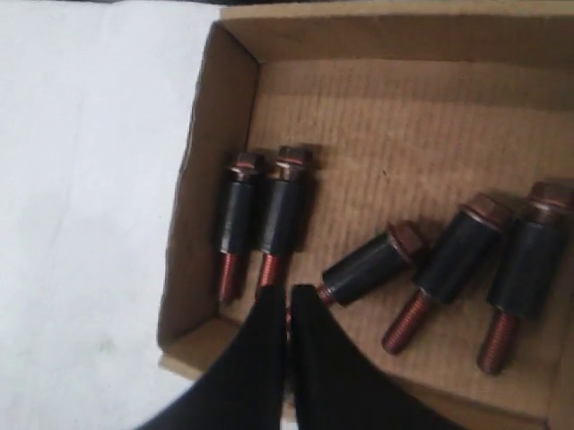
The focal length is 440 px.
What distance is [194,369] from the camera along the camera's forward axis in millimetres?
184

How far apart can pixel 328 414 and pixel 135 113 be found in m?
0.223

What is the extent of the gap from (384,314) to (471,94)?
0.101 m

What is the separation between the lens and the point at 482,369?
0.171 m

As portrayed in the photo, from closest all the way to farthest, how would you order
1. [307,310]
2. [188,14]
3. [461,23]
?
1. [307,310]
2. [461,23]
3. [188,14]

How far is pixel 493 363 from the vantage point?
0.556ft

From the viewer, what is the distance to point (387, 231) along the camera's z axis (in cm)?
17.9

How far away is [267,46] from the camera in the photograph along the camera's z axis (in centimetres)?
20.1

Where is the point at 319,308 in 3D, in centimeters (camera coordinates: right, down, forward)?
(0.7, 2.6, 10.0)

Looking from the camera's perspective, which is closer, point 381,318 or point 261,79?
point 381,318

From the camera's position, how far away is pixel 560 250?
0.158 m

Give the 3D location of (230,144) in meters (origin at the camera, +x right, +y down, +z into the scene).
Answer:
(-0.028, -0.025, 0.213)

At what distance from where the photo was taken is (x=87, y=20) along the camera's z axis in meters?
0.266

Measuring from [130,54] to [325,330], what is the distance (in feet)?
0.711

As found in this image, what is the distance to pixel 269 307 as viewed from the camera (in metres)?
0.100

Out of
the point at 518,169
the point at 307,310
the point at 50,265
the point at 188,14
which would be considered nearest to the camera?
the point at 307,310

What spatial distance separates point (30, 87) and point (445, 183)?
0.848 feet

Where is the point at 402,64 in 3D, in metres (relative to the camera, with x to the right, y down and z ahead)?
(0.050, -0.057, 0.193)

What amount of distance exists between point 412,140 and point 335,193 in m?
0.041

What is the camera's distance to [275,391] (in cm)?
7.2

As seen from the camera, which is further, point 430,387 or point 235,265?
point 235,265

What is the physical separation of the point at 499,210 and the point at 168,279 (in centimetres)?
13.9

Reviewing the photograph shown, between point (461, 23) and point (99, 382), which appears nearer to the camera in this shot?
point (461, 23)
